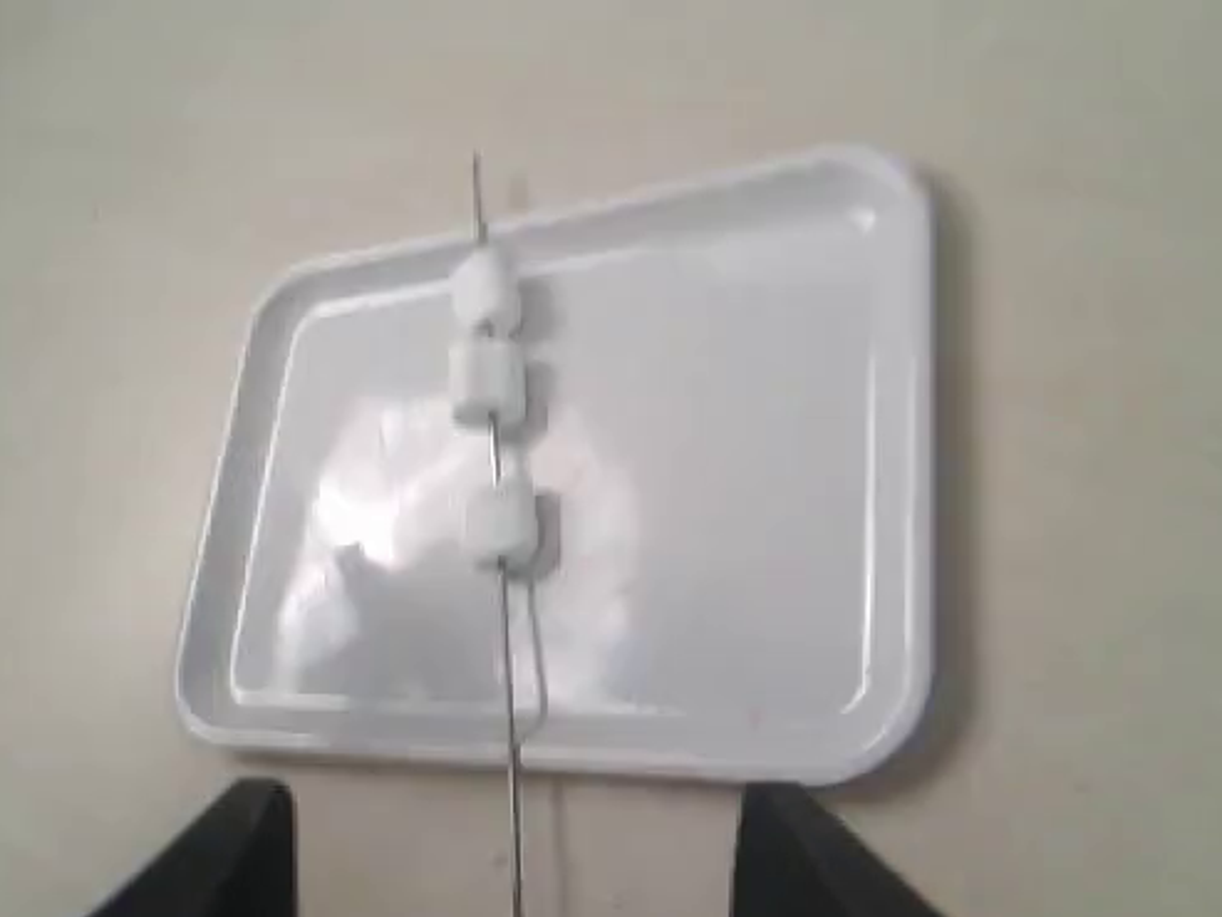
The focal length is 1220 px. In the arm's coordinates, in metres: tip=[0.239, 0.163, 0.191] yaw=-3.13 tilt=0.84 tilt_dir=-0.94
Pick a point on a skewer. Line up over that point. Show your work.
Skewer: at (516, 868)
Going straight down, the gripper lands at: (982, 897)
Error right in the picture ≈ -0.126 m
Error up in the picture ≈ 0.006 m
Picture right, in the arm's axes = (cos(yaw), sin(yaw)) = (cos(-3.13), sin(-3.13)) = (-1.000, -0.012)
Picture up, in the arm's axes = (-sin(yaw), cos(yaw)) = (0.012, -1.000)
Move = error right * picture right + error up * picture up = -0.126 * (-1.000, -0.012) + 0.006 * (0.012, -1.000) = (0.126, -0.004) m
Target = tip + move = (0.239, 0.163) + (0.126, -0.004) = (0.365, 0.159) m
Distance to move = sqrt(0.126^2 + (-0.004)^2) = 0.126 m
Already lined up (within 0.02 m)? 0.126 >= 0.02, so no
